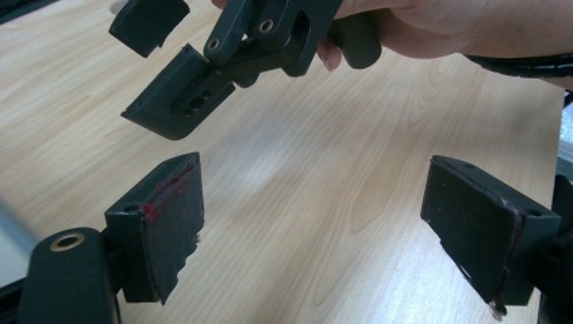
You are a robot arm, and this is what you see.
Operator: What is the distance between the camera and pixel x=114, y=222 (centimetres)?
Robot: Close to 6.2 cm.
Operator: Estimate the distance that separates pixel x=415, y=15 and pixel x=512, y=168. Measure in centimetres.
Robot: 19.4 cm or so.
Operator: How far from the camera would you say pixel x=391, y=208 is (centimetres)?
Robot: 22.9 cm from the camera.
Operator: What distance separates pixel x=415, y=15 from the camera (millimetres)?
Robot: Around 141 mm.
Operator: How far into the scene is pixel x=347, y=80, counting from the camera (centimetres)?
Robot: The camera is 31.5 cm from pixel x=347, y=80.
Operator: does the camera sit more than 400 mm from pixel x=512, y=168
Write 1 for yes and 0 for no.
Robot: 0
